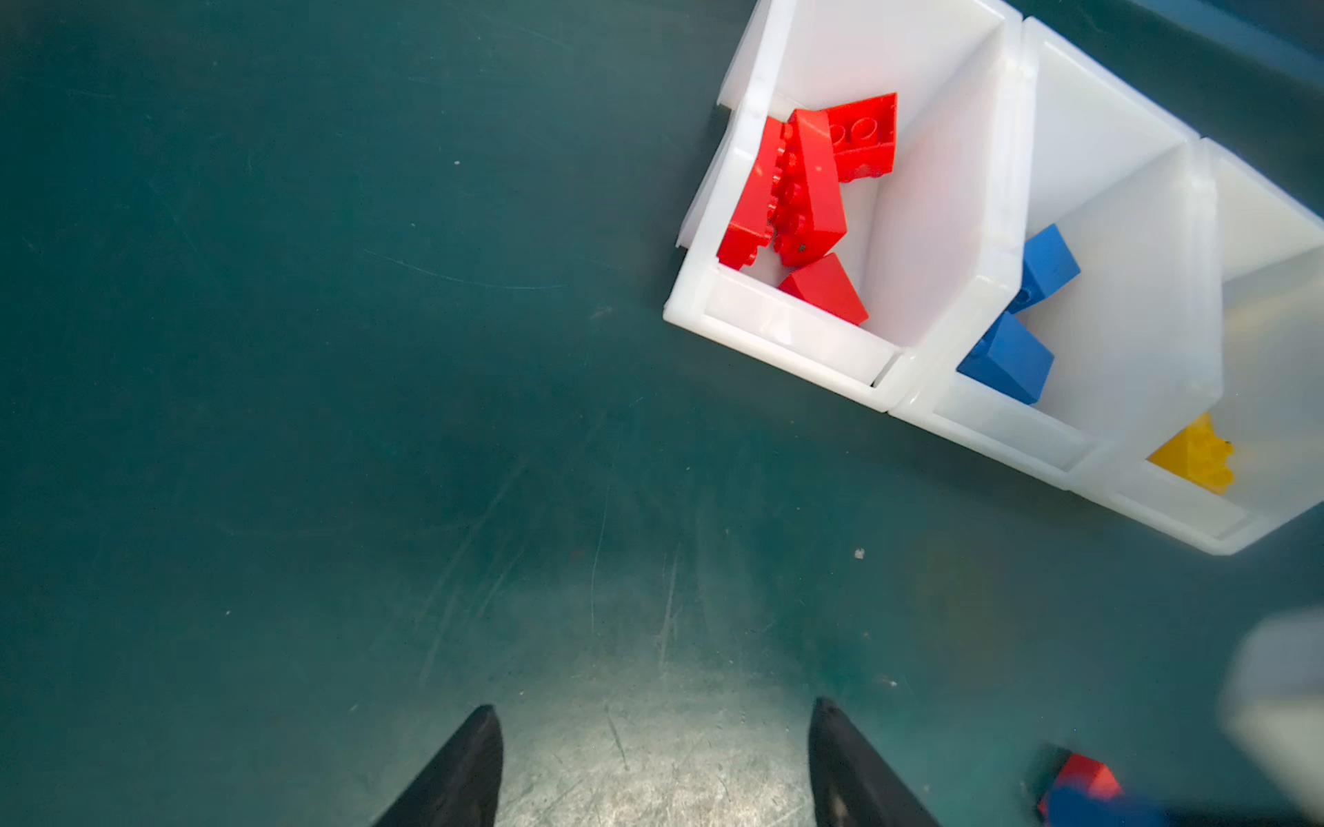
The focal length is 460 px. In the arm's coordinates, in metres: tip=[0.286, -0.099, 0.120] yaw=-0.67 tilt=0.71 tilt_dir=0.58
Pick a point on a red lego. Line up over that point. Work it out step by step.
Red lego: pixel (862, 122)
Spot straight below the gripper: (588, 607)
Offset right in the picture ≈ 0.141 m
Offset up in the picture ≈ 0.237 m
Picture right, in the arm's axes = (cos(yaw), sin(yaw)) = (cos(-0.67), sin(-0.67)) = (0.784, -0.621)
Picture up, in the arm's axes = (-sin(yaw), cos(yaw)) = (0.621, 0.784)
Move = offset right × picture right + offset up × picture up = 0.141 × (0.784, -0.621) + 0.237 × (0.621, 0.784) = (0.258, 0.098) m
Goal = tip + move = (0.286, -0.099) + (0.258, 0.098) = (0.544, -0.001) m
Length of the move = √(0.258² + 0.098²) = 0.276 m
Lined up before moving (within 0.02 m)? 0.276 ≥ 0.02, so no
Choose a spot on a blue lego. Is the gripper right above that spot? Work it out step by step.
Blue lego: pixel (1009, 360)
Spot straight below the gripper: (588, 607)
Offset right in the picture ≈ 0.211 m
Offset up in the picture ≈ 0.111 m
Picture right, in the arm's axes = (cos(yaw), sin(yaw)) = (cos(-0.67), sin(-0.67)) = (0.784, -0.621)
Picture up, in the arm's axes = (-sin(yaw), cos(yaw)) = (0.621, 0.784)
Move = offset right × picture right + offset up × picture up = 0.211 × (0.784, -0.621) + 0.111 × (0.621, 0.784) = (0.234, -0.044) m
Goal = tip + move = (0.286, -0.099) + (0.234, -0.044) = (0.520, -0.143) m
Length of the move = √(0.234² + (-0.044)²) = 0.238 m
Lined up (within 0.02 m)? 0.238 ≥ 0.02, so no
